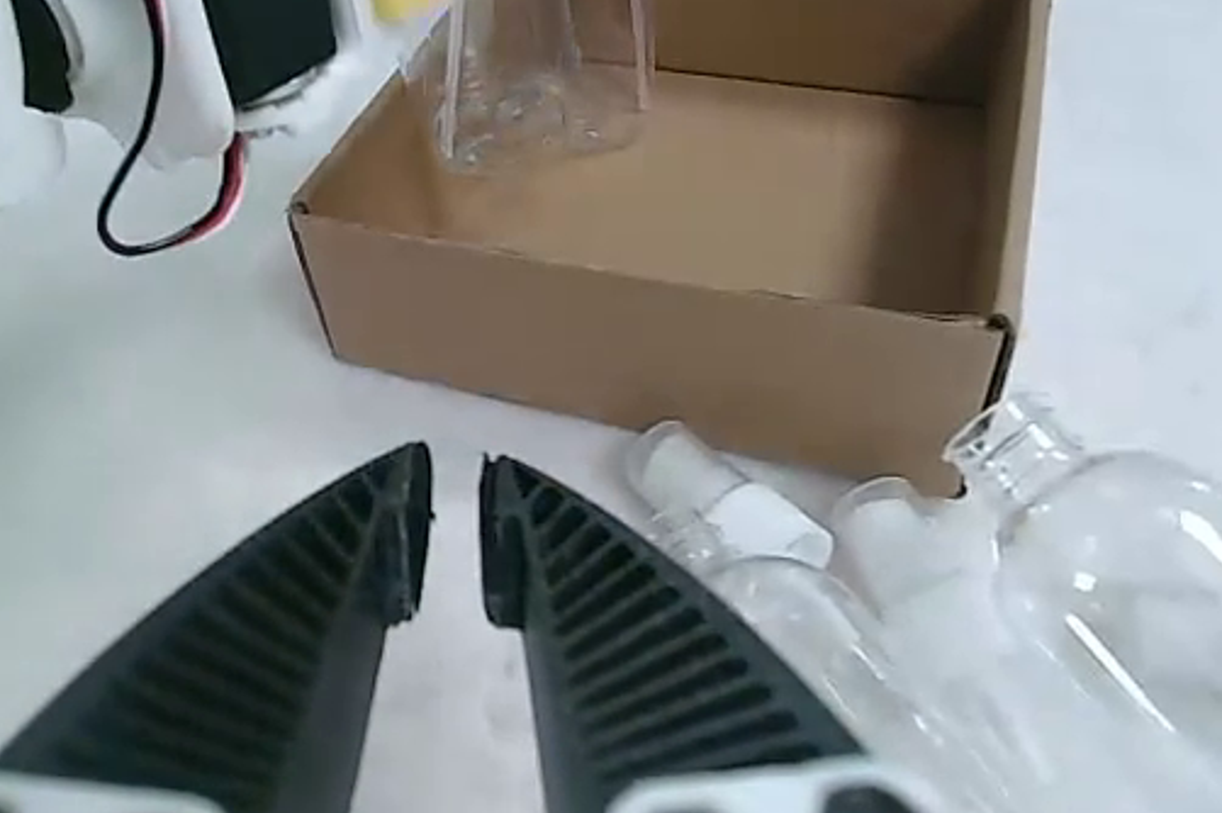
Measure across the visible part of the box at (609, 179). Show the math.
True size ≈ 15.2 cm
Edge pixels: (335, 149), (1029, 226)
Size in the image = sqrt((1029 - 335)^2 + (226 - 149)^2) = 698 px
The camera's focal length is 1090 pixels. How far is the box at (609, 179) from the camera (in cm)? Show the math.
Depth = focal length * true size / size in the image = 1090 * 15.2 / 698 = 23.7 cm
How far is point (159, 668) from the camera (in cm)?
9.1
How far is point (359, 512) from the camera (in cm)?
12.1
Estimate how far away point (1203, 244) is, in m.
0.278
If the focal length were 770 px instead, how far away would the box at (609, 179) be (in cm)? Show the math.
Depth = focal length * true size / size in the image = 770 * 15.2 / 698 = 16.8 cm
